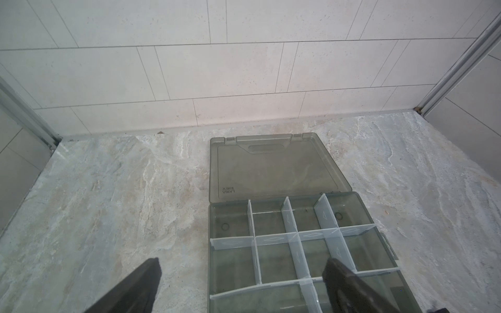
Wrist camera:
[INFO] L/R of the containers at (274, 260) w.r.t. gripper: right
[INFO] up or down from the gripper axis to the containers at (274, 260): down
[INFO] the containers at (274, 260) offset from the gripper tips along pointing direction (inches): 6
